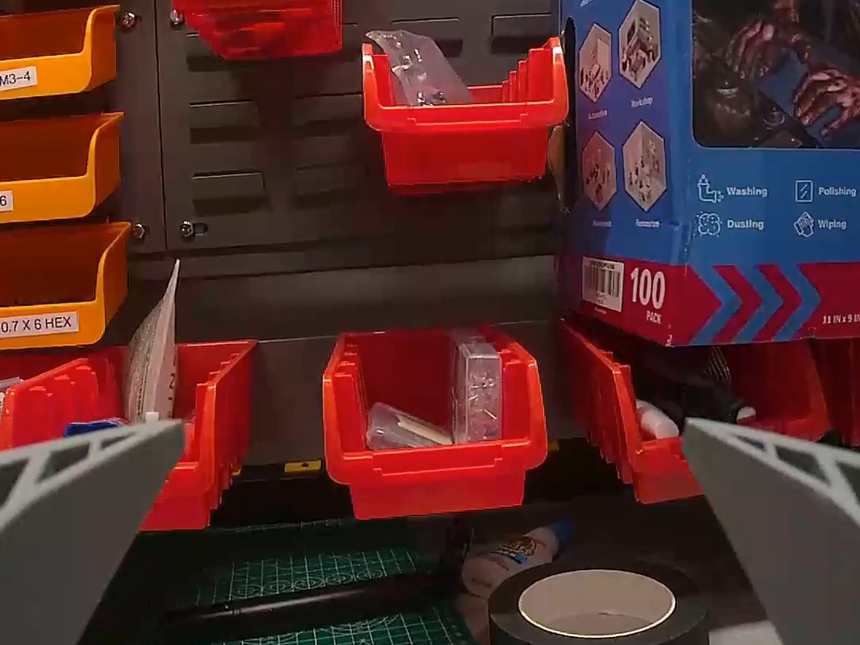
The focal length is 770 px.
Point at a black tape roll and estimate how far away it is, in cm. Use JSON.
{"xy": [619, 635], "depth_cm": 34.8}
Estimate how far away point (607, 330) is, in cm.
44.6
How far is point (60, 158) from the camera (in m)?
0.512
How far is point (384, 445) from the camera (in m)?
0.405
